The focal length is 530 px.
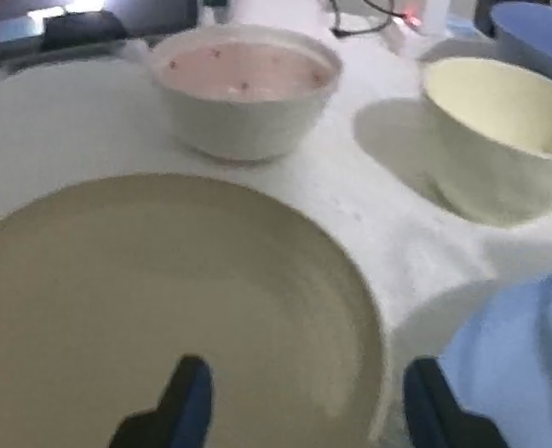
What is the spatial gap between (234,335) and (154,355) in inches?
1.40

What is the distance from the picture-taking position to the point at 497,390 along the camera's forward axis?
191mm

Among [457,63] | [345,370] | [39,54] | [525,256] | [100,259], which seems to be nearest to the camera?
[345,370]

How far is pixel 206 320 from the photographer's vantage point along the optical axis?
0.224 m

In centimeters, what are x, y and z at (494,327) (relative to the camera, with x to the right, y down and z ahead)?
(8.8, 4.1, 19.5)

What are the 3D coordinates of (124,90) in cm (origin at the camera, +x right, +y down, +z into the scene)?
(-11.6, -10.2, 38.1)

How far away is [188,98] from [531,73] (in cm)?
22.3

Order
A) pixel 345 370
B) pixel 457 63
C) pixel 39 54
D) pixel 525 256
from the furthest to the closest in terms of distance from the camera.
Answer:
1. pixel 39 54
2. pixel 457 63
3. pixel 525 256
4. pixel 345 370

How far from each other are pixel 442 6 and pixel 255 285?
13.64 inches

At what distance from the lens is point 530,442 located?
0.585 ft

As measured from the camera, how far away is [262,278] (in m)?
0.240

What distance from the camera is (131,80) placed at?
394 mm

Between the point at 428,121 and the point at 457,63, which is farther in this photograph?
the point at 457,63

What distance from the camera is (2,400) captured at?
0.600 ft

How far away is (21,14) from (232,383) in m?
0.364

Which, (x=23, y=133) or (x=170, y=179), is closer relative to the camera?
(x=170, y=179)

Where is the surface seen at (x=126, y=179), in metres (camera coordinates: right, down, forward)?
(-0.076, -0.023, 0.257)

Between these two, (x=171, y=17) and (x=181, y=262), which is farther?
(x=171, y=17)

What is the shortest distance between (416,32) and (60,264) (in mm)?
381

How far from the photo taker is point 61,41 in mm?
402

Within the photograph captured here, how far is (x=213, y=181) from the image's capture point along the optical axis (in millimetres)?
261

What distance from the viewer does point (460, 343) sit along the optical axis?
18.3cm

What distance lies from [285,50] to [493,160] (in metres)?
0.172
